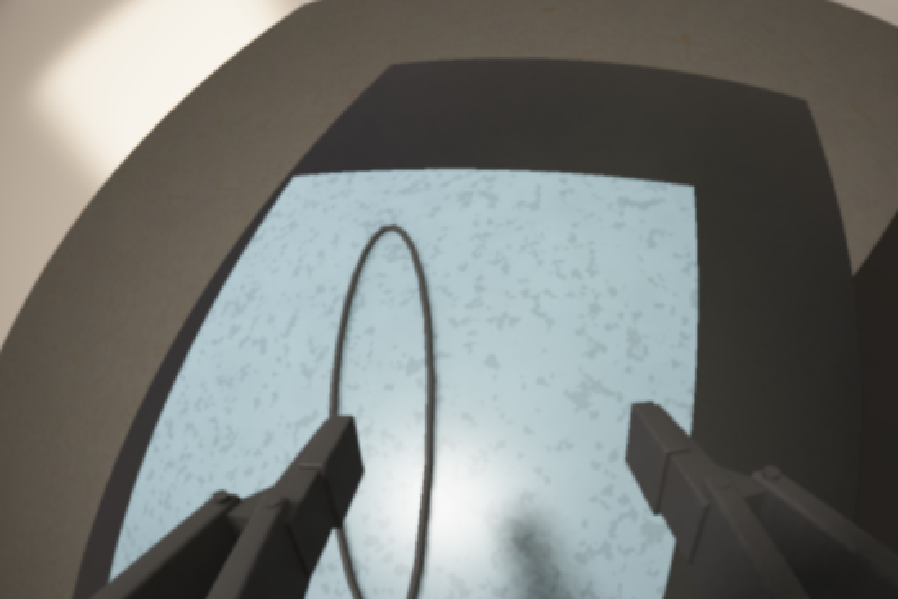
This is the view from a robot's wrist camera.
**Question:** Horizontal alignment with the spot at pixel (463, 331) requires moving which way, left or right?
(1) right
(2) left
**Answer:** (2) left

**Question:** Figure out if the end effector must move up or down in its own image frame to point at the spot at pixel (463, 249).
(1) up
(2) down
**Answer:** (1) up

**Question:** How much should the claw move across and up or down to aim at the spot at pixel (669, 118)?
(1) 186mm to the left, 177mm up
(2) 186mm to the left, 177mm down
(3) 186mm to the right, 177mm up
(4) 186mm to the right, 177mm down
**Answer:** (3) 186mm to the right, 177mm up

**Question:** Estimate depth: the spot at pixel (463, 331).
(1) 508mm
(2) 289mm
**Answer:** (2) 289mm

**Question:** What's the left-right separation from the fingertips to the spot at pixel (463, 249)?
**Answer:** 19mm to the left

